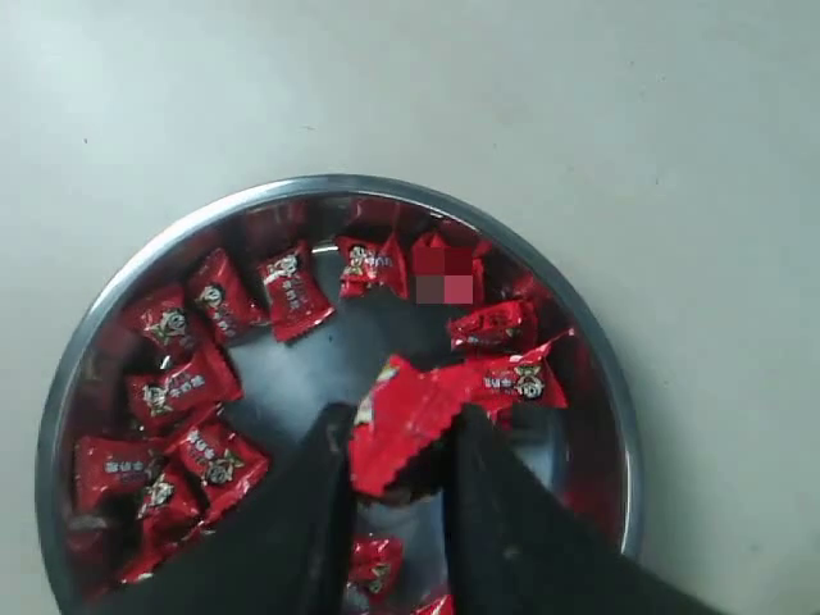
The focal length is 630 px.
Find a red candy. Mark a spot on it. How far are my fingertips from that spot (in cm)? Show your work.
Where the fingertips would meet: at (406, 448), depth: about 12.0 cm
Red candy: at (300, 306), depth: about 27.3 cm
Ahead = object depth - fingertip depth = 27.3 - 12.0 = 15.3 cm
Right of the fingertips: about -4.6 cm
Down from the fingertips: about -2.1 cm
Total distance = sqrt(ahead^2 + right^2 + down^2) = sqrt(15.3^2 + (-4.6)^2 + (-2.1)^2) = 16.1 cm
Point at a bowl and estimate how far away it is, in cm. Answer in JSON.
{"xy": [584, 455], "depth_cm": 25.5}
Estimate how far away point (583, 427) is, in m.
0.256
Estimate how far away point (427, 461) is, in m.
0.095
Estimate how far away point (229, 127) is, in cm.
30.2
